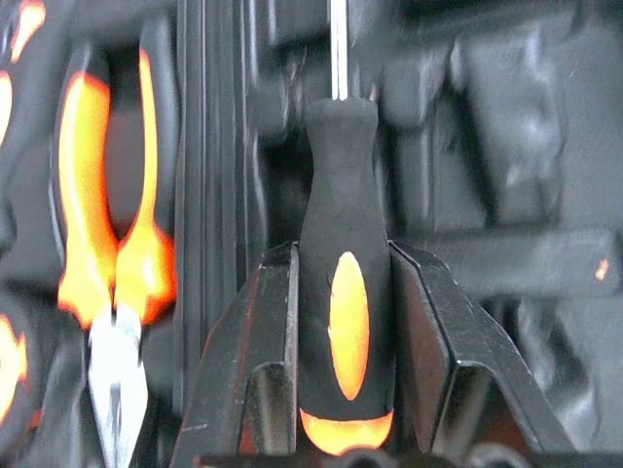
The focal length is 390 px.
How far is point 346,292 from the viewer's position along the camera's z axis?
77 millimetres

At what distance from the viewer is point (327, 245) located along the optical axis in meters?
0.080

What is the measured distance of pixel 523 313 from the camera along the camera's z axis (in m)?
0.089

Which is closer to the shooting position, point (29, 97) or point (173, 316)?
point (173, 316)

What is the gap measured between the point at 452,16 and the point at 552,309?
7.7 cm

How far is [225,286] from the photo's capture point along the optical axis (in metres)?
0.103

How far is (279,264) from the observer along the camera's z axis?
0.268 ft

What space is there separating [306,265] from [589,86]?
7.9 centimetres

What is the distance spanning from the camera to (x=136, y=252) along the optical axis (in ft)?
0.367

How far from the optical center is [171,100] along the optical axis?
0.116 metres

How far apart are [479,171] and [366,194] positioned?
0.032 meters

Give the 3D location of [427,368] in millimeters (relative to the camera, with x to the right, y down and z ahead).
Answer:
(20, 23, 65)

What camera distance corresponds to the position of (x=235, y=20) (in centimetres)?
11.2

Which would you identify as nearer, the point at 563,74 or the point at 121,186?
the point at 563,74

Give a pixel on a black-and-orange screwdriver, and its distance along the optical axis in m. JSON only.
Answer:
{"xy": [342, 322], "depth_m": 0.077}

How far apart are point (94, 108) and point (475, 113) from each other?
0.121m

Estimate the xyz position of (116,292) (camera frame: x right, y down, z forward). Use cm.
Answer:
(-5.9, 1.7, 11.4)

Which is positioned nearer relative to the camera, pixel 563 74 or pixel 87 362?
pixel 563 74
